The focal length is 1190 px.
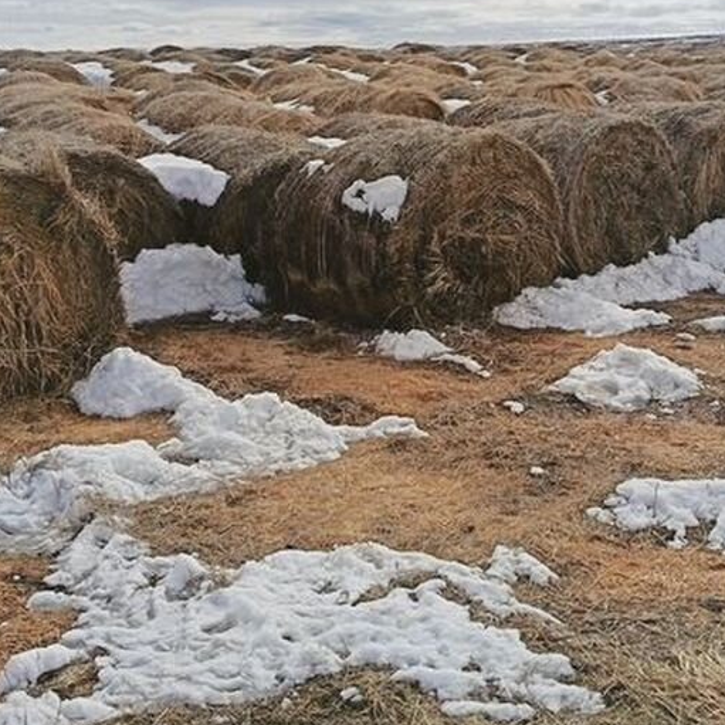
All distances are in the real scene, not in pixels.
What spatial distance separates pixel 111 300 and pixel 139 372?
733 millimetres

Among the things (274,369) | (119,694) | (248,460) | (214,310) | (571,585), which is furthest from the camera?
(214,310)

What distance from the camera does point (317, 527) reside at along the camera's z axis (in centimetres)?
558

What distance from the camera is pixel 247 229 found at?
398 inches

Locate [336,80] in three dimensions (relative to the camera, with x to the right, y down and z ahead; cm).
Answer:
(-54, -599, 2515)

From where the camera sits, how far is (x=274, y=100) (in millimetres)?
23255

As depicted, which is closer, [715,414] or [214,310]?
[715,414]

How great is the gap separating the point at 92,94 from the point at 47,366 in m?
13.3

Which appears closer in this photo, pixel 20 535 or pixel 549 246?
pixel 20 535

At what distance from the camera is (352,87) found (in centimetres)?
2178

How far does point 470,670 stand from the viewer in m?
4.25

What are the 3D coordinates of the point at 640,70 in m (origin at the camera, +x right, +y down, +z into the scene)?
(6.77, -7.12, 28.78)

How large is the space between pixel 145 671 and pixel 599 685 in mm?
1592

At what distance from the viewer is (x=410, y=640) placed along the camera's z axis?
4449 millimetres

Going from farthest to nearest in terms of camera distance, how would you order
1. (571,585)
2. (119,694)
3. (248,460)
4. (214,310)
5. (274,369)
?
1. (214,310)
2. (274,369)
3. (248,460)
4. (571,585)
5. (119,694)

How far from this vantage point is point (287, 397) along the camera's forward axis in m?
7.68

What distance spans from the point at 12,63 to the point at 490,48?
23417 millimetres

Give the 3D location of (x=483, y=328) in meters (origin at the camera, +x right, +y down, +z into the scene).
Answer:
(0.96, -0.27, 9.44)

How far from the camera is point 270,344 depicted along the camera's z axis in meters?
9.10

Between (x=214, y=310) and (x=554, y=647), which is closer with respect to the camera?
(x=554, y=647)

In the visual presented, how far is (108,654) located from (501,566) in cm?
167

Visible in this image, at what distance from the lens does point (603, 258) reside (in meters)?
11.0

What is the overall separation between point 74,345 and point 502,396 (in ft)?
9.30
